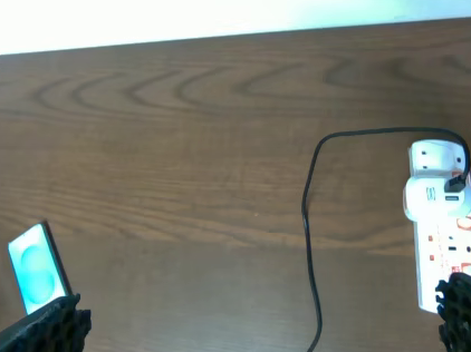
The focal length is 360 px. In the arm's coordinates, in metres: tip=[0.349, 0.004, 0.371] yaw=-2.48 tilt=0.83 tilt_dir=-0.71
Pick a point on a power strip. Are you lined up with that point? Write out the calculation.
Power strip: pixel (441, 222)
Going straight down, the gripper lands at: (313, 323)
Error right in the image ≈ 0.154 m
Error up in the image ≈ 0.110 m
Image right, in the arm's axes = (cos(yaw), sin(yaw)) = (cos(-2.48), sin(-2.48)) = (-0.789, -0.614)
Image up, in the arm's axes = (-sin(yaw), cos(yaw)) = (0.614, -0.789)
Move = error right × image right + error up × image up = 0.154 × (-0.789, -0.614) + 0.110 × (0.614, -0.789) = (-0.054, -0.181) m
Target = tip + move = (0.349, 0.004) + (-0.054, -0.181) = (0.295, -0.177) m
Length of the move = √((-0.054)² + (-0.181)²) = 0.189 m
Lined up (within 0.02 m)? 0.189 ≥ 0.02, so no
